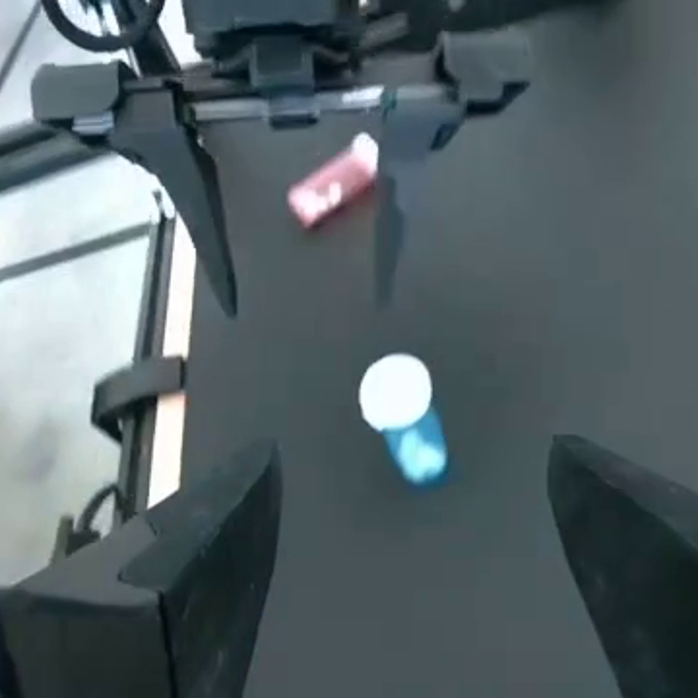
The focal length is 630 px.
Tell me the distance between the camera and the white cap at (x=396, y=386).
23.6 cm
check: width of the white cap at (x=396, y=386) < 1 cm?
nope
